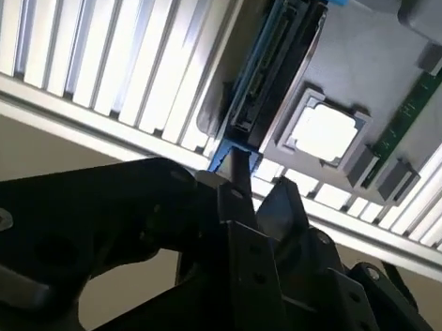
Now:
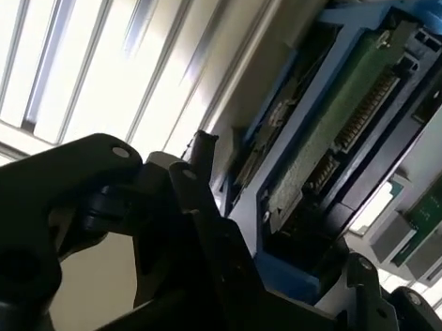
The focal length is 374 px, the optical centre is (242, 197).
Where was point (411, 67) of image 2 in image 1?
[293, 14]
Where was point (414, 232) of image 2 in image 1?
[377, 159]
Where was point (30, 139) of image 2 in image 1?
[70, 106]
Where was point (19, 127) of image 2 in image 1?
[61, 97]
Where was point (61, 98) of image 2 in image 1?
[91, 71]
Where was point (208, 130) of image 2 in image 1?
[205, 88]
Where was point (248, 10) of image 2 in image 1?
out of view
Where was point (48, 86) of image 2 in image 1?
[81, 62]
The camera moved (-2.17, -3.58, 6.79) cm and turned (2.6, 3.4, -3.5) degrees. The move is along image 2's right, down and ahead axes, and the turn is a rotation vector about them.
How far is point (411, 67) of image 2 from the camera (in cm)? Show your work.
Match in image 1: (293, 14)
Lens distortion: small
Without the rotation = (293, 14) rotated by (-2.6, -3.4, 3.5) degrees = (280, 38)
Parallax in x = 280 - 411 = -131 px
Pixels from centre = 280 - 242 = 38 px
Depth = (focal length * move right - pixels from centre * move ahead) / parallax = (374 * (-2.17) - 38 * 6.79) / (-131) = (-811.58 - 258.02) / (-131) = -1069.6 / (-131) = 8.2 cm
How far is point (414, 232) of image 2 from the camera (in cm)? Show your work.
Match in image 1: (377, 159)
Lens distortion: small
Without the rotation = (377, 159) rotated by (-2.6, -3.4, 3.5) degrees = (354, 184)
Parallax in x = 354 - 414 = -60 px
Pixels from centre = 354 - 242 = 112 px
Depth = (focal length * move right - pixels from centre * move ahead) / parallax = (374 * (-2.17) - 112 * 6.79) / (-60) = (-811.58 - 760.48) / (-60) = -1572.06 / (-60) = 26.2 cm
